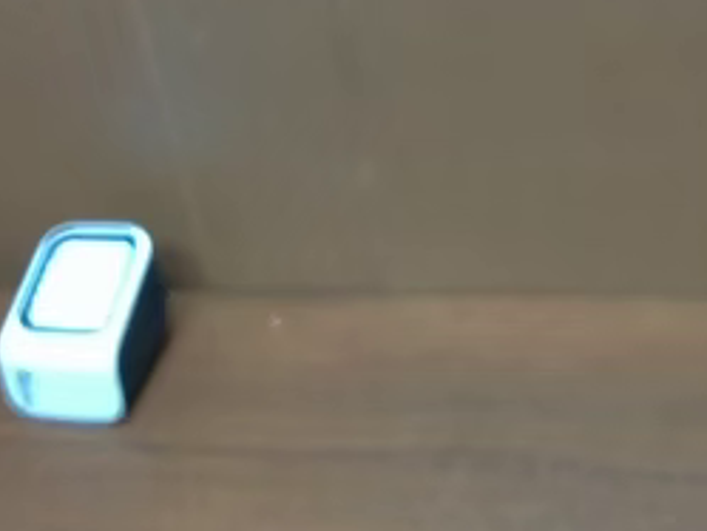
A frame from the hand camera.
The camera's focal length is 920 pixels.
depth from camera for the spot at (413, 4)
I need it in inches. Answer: 22.9in or so.
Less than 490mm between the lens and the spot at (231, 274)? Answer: nope
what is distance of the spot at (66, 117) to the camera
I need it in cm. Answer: About 69.5cm from the camera.
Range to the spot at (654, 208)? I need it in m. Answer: Its depth is about 0.632m.
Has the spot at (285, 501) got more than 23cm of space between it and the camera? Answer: yep
